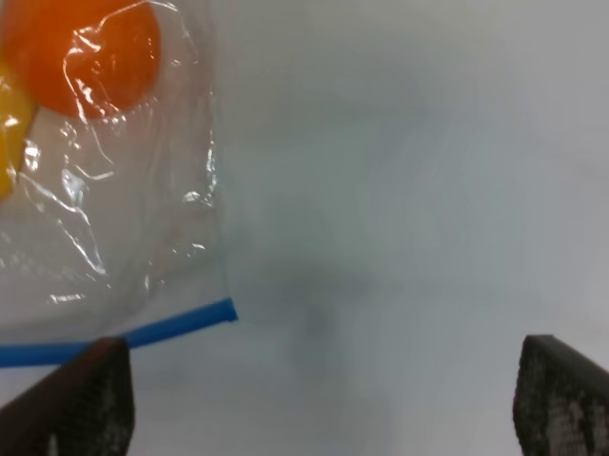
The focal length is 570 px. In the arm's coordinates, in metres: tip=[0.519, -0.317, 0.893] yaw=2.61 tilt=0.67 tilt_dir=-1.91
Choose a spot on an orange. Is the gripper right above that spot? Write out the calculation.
Orange: pixel (85, 53)
Spot straight below the gripper: (363, 383)
Offset right in the picture ≈ -0.132 m
Offset up in the picture ≈ 0.164 m
Picture right, in the arm's axes = (cos(yaw), sin(yaw)) = (cos(2.61), sin(2.61)) = (-0.862, 0.507)
Picture up, in the arm's axes = (-sin(yaw), cos(yaw)) = (-0.507, -0.862)
Move = offset right × picture right + offset up × picture up = -0.132 × (-0.862, 0.507) + 0.164 × (-0.507, -0.862) = (0.031, -0.208) m
Target = tip + move = (0.519, -0.317) + (0.031, -0.208) = (0.550, -0.525) m
Length of the move = √(0.031² + (-0.208)²) = 0.210 m
Lined up (within 0.02 m)? 0.210 ≥ 0.02, so no
